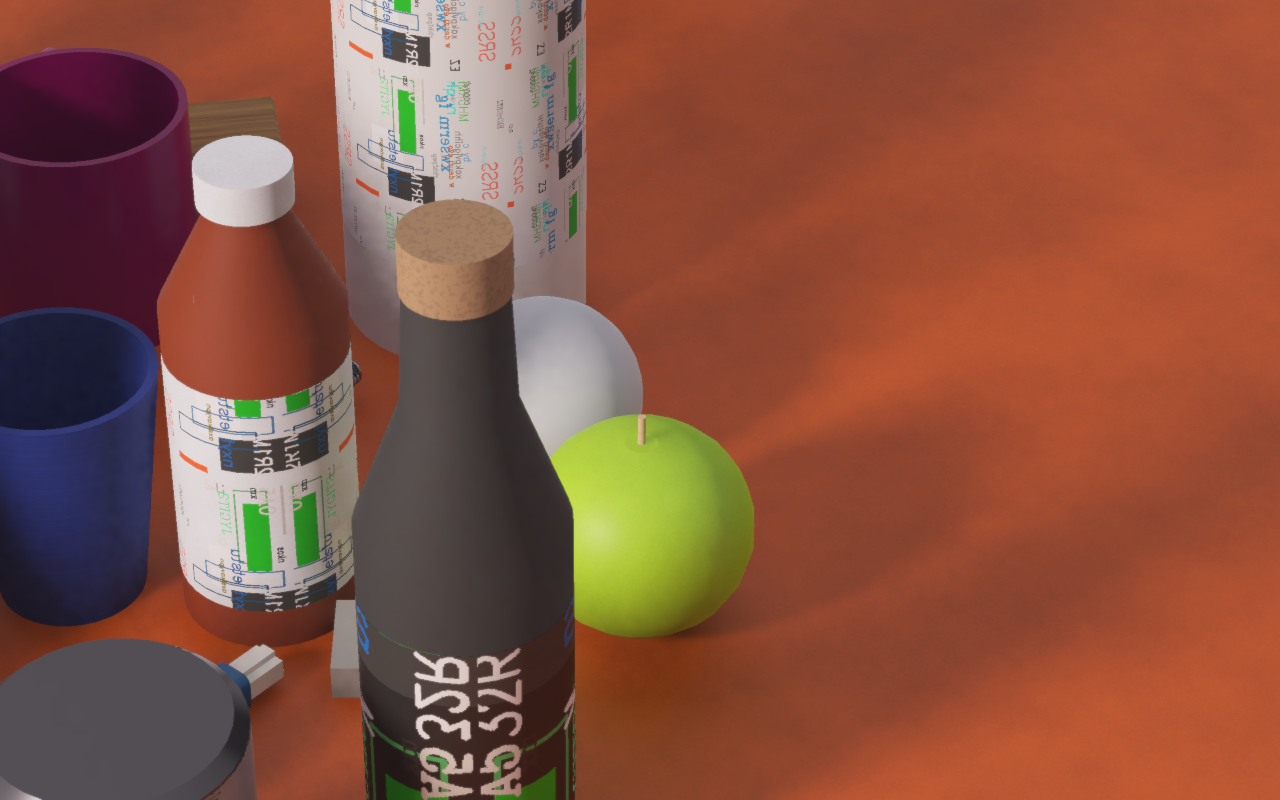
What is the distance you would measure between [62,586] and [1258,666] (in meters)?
0.382

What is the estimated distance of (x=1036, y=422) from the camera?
3.819 ft

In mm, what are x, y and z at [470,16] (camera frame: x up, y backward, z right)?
(127, -1103, -56)

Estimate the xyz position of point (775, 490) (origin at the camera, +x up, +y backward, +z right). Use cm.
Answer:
(-3.1, -113.2, 4.6)

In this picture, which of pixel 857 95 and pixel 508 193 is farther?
pixel 857 95

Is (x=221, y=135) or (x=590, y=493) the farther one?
(x=221, y=135)

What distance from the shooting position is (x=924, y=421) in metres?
1.164

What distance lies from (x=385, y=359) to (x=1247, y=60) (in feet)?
1.318

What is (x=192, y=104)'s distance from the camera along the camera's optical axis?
1256 millimetres

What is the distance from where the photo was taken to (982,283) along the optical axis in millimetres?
1233

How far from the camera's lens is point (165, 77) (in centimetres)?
119.0

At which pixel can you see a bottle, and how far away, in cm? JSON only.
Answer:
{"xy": [258, 406], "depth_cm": 100.7}

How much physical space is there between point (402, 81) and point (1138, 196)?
31.7 centimetres

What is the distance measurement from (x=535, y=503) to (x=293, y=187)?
16.6 centimetres

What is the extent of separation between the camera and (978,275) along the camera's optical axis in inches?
48.70

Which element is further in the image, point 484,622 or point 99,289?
point 99,289

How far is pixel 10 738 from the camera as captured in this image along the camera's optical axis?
867 mm

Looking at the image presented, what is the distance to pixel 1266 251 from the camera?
1.251m
